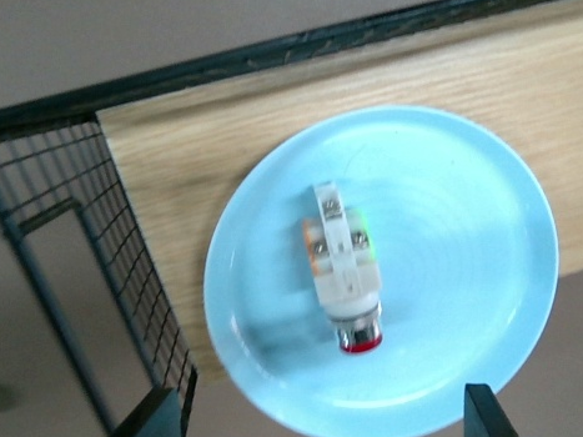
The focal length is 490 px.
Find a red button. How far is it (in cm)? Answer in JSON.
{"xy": [345, 271], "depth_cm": 22.0}
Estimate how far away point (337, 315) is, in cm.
23.1
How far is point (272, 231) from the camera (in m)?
0.244
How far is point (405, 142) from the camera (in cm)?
24.5
